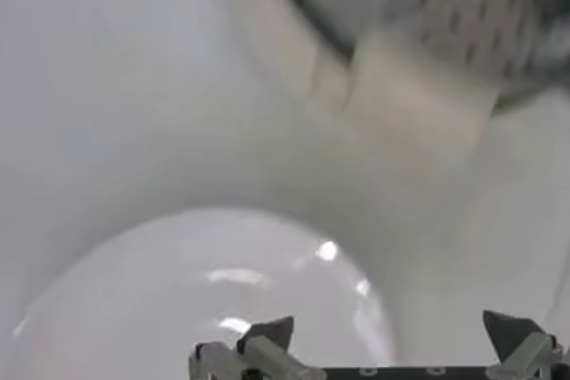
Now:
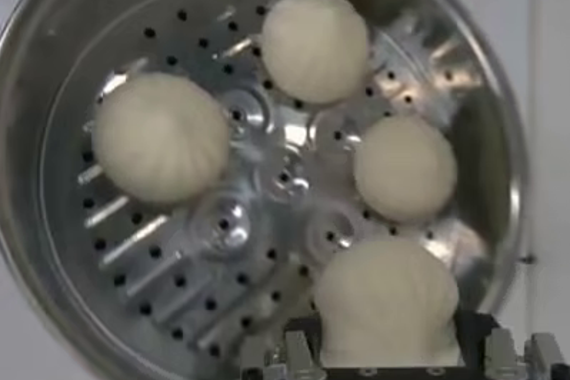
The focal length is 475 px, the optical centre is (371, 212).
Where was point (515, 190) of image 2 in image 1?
out of view
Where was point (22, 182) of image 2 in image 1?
out of view
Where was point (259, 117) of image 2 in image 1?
out of view
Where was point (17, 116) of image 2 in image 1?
out of view
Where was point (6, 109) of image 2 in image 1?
out of view
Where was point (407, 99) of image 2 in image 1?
out of view
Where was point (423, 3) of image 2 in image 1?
out of view
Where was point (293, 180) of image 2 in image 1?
out of view
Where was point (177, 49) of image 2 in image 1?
out of view
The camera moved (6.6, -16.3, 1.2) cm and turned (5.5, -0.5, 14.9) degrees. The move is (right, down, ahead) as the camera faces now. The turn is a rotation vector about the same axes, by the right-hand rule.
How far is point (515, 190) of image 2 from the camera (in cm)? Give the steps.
Same point in image 1: out of view, so can't triangulate
Depth by eye ≈ 30.7 cm
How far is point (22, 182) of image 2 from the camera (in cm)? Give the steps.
Same point in image 1: out of view, so can't triangulate
Depth by eye ≈ 23.2 cm
